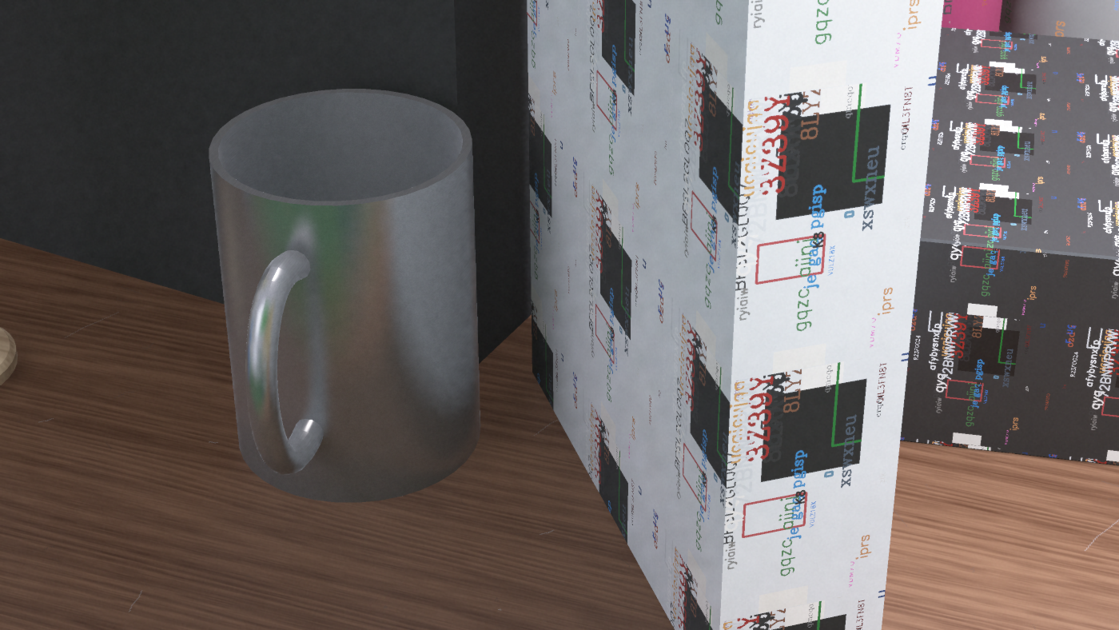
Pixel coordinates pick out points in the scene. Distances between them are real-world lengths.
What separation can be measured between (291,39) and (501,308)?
12.8 cm

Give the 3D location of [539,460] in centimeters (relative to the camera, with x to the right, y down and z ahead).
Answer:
(-0.7, 5.1, 70.8)

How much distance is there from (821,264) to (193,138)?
31.7cm

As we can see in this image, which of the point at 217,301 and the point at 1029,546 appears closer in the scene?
the point at 1029,546

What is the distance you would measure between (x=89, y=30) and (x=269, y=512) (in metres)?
0.207

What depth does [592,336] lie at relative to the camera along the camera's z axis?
66.7 centimetres

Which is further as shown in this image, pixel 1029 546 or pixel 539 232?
pixel 539 232

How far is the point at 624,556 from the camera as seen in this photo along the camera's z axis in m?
0.662

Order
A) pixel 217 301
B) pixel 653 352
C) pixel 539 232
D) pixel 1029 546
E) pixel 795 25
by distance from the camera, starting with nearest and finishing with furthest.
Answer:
pixel 795 25 < pixel 653 352 < pixel 1029 546 < pixel 539 232 < pixel 217 301

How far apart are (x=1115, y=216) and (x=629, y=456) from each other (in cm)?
18.7

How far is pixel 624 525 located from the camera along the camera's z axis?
26.22 inches

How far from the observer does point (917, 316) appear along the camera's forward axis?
69.0 centimetres

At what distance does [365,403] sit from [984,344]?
0.209 metres

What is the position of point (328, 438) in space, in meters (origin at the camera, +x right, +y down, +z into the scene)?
(-0.077, 0.041, 0.675)

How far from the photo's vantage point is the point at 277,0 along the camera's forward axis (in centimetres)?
71.5

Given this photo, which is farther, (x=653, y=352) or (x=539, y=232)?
(x=539, y=232)

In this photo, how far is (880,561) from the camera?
591 millimetres

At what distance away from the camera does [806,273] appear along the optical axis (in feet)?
1.743

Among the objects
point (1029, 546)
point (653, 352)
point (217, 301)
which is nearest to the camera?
point (653, 352)

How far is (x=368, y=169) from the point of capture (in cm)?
71.5

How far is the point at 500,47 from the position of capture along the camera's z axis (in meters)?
0.716

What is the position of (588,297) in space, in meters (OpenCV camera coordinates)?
(0.009, -0.006, 0.664)

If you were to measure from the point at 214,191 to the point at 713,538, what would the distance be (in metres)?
0.203
